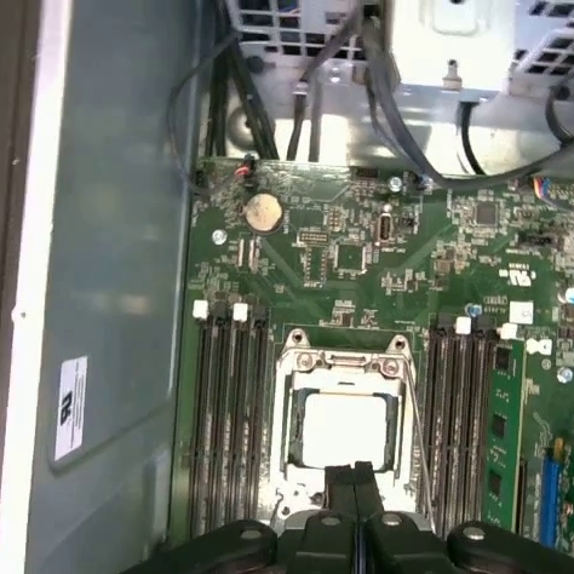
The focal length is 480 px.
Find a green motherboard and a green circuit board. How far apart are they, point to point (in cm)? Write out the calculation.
Green motherboard: pixel (497, 293), depth ≈ 26.4 cm
Green circuit board: pixel (493, 254), depth ≈ 26.5 cm
Difference in the image plane ≈ 2.1 cm
Depth difference = 26.5 − 26.4 = 0.1 cm
Straight-line distance = √(difference in the image plane² + depth difference²) = √(2.1² + 0.1²) = 2.1 cm
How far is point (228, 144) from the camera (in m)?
0.281
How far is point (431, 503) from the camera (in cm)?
25.9
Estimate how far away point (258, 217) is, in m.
0.258
